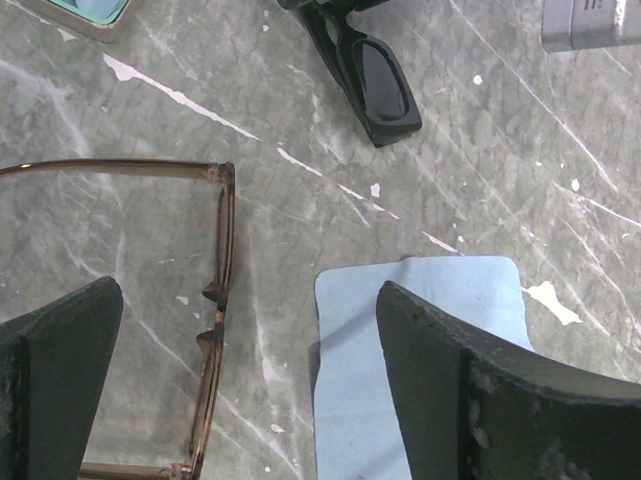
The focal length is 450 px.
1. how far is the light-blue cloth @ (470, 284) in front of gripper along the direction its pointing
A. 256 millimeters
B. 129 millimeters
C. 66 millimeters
C. 66 millimeters
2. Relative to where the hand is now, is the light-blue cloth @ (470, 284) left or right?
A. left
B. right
B. right
